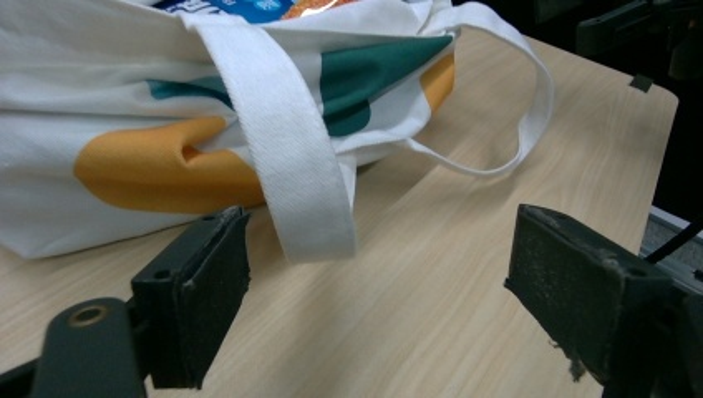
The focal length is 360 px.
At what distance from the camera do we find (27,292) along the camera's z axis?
16.5 centimetres

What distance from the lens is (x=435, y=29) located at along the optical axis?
0.822ft

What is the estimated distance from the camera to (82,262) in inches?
7.04

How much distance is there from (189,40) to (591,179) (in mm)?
303

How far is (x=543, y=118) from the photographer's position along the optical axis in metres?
0.267

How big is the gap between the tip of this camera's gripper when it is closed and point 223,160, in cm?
8.0

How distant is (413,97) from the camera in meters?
0.236

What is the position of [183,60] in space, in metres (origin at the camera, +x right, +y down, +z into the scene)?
(-0.074, -0.061, 0.158)

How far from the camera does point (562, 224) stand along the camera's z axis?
0.273 ft

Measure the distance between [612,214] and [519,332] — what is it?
0.470ft

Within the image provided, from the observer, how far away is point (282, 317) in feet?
0.574

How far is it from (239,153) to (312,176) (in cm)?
6.7

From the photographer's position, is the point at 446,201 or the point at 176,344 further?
the point at 446,201

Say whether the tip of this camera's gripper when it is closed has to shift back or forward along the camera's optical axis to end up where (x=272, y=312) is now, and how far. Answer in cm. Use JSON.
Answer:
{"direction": "forward", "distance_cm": 6.3}

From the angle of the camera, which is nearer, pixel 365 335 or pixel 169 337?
pixel 169 337

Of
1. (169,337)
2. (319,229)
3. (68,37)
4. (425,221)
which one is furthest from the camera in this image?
(425,221)

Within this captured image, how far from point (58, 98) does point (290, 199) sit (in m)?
0.118

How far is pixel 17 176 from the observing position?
147 millimetres

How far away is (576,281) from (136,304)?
3.37 inches

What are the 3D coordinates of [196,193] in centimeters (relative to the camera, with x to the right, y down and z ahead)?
(-7.2, -0.3, 16.7)

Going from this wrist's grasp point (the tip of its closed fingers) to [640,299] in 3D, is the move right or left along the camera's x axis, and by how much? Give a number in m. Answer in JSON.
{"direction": "right", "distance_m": 0.041}

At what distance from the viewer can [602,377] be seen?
0.220ft

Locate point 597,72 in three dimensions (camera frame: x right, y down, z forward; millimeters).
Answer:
(310, -160, 450)

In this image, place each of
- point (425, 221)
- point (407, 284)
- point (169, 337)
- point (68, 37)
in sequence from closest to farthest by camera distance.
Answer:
1. point (169, 337)
2. point (68, 37)
3. point (407, 284)
4. point (425, 221)

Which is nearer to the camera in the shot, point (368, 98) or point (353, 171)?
point (353, 171)

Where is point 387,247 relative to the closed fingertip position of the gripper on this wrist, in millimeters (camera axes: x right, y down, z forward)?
(11, 21, 100)

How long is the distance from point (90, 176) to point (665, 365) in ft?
0.616
